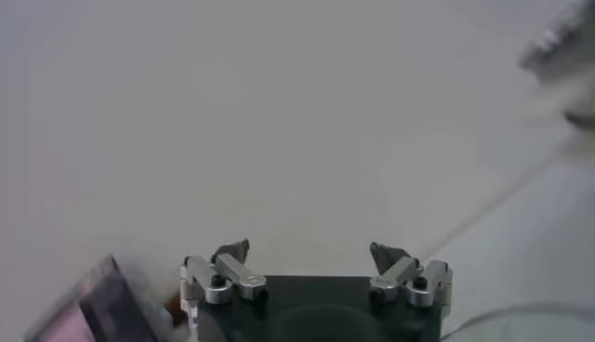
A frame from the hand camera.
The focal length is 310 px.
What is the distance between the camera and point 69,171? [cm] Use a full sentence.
The estimated depth of point 69,171 from the camera is 75.0 cm.
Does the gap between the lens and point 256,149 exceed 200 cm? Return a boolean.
False
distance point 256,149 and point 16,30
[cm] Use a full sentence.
Going straight from point 256,149 to point 16,30 covers 64.6 cm.
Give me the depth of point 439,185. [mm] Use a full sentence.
Point 439,185 is at a depth of 602 mm.
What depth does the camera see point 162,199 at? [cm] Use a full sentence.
The distance from the camera to point 162,199 is 71.3 cm.
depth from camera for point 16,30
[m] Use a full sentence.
Seen from the camera, point 16,30 lies at a depth of 0.719 m.
